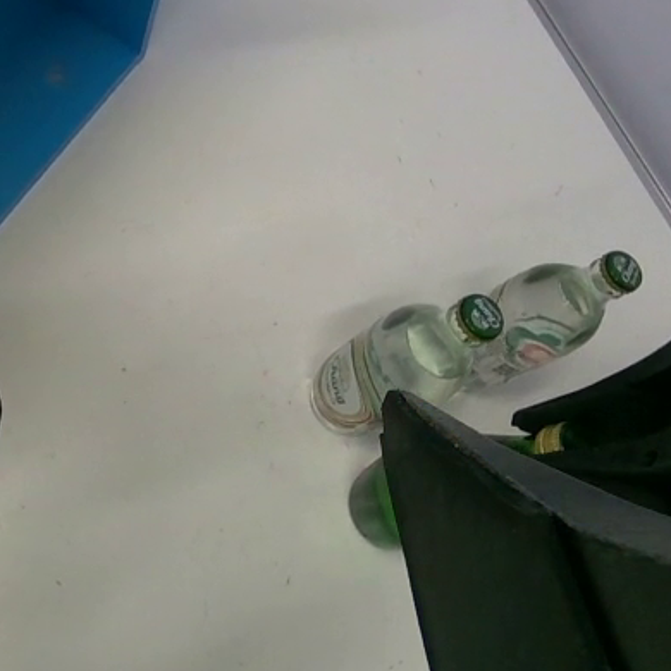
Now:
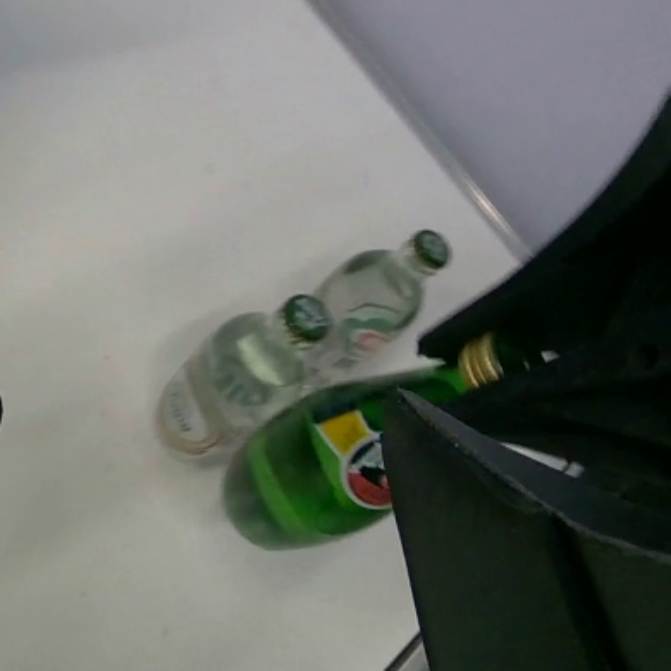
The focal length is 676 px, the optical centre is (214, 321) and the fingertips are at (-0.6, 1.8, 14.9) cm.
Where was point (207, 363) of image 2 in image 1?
[372, 344]
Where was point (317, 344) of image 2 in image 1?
[483, 346]
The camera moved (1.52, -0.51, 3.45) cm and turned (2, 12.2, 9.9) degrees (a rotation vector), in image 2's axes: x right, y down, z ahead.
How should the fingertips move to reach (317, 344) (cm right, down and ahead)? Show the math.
Match in image 1: (483, 346)
Lens distortion: small, but there's too little parallax to triangulate reliably
Estimated depth ≈ 35.3 cm
Right of the camera = (x - centre x) * depth / focal length = (317 - 214) * 35.3 / 676 = 5.4 cm
Down from the camera = (y - centre y) * depth / focal length = (344 - 321) * 35.3 / 676 = 1.2 cm
Offset = (right, down, depth) - fingertips = (5.4, 1.2, 35.3) - (-0.6, 1.8, 14.9) = (6.0, -0.6, 20.4) cm
Would the fingertips close on that exact spot? no
